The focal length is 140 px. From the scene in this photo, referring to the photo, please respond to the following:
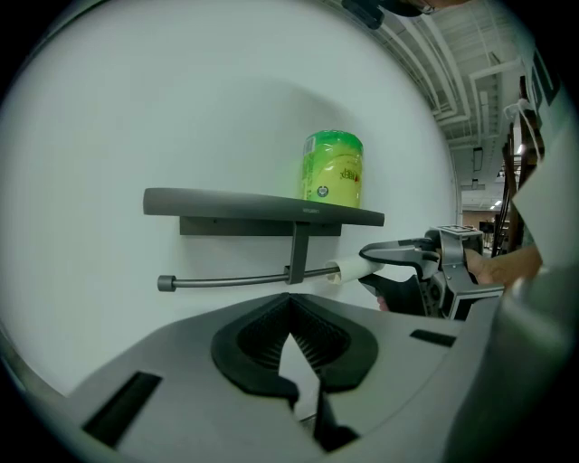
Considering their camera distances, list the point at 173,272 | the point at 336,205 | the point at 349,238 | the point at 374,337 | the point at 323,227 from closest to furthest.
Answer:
the point at 374,337 → the point at 336,205 → the point at 173,272 → the point at 323,227 → the point at 349,238

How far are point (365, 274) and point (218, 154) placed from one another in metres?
0.28

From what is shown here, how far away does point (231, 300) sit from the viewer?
0.649 feet

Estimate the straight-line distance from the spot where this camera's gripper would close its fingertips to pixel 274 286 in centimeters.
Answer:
12.7

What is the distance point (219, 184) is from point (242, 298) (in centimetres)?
18.1

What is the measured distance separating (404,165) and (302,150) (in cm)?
41.2

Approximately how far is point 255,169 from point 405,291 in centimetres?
28.2

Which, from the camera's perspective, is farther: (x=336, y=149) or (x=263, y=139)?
(x=263, y=139)

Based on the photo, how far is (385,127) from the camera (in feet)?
1.01

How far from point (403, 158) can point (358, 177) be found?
40.1cm

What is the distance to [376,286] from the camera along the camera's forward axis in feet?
0.60

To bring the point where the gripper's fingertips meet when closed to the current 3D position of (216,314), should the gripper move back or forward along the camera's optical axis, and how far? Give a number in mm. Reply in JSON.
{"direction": "back", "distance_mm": 42}

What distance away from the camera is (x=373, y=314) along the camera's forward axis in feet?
0.21

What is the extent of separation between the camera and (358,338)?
0.05 meters

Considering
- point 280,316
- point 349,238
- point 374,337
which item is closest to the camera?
point 374,337

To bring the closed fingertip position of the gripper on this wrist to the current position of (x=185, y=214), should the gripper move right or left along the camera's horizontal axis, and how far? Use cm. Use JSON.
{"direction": "left", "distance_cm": 8.2}

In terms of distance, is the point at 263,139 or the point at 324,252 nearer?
the point at 263,139

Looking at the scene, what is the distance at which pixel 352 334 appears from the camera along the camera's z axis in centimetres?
5.2

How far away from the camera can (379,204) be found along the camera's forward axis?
1.034 feet

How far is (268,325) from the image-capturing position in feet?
0.25

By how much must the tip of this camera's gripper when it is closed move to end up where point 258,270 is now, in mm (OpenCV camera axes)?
(-56, 13, 100)

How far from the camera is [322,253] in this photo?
259 millimetres

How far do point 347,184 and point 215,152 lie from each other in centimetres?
18.4

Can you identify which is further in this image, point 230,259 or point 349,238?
point 349,238

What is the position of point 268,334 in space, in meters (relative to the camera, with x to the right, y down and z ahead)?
(-0.013, 0.068, 0.076)

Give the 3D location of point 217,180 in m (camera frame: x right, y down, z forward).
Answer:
(-0.099, -0.069, 0.172)

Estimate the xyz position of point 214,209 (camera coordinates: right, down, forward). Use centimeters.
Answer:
(-5.4, -1.5, 9.2)
